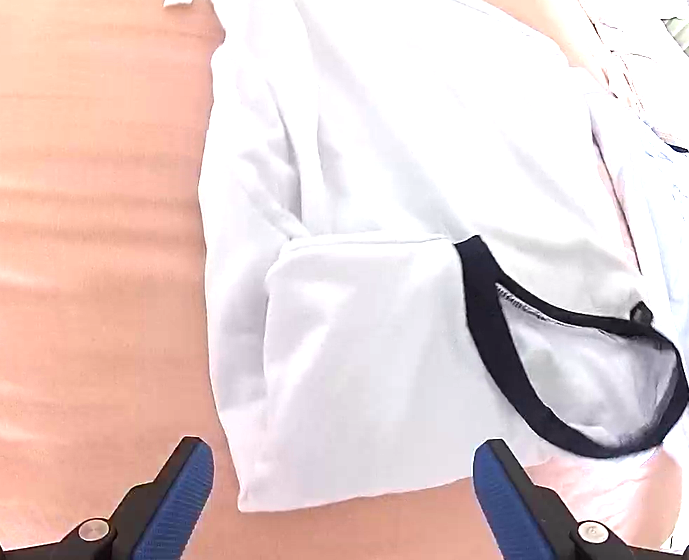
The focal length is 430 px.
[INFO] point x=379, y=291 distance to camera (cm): 14.7
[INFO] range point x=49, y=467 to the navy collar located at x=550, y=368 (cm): 22.1
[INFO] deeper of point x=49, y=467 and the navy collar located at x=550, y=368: navy collar located at x=550, y=368
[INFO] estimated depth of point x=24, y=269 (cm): 11.5
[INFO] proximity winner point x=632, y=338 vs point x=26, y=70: point x=26, y=70
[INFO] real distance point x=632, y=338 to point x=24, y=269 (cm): 32.3
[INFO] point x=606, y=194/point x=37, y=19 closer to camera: point x=37, y=19
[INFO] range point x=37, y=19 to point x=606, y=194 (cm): 38.7
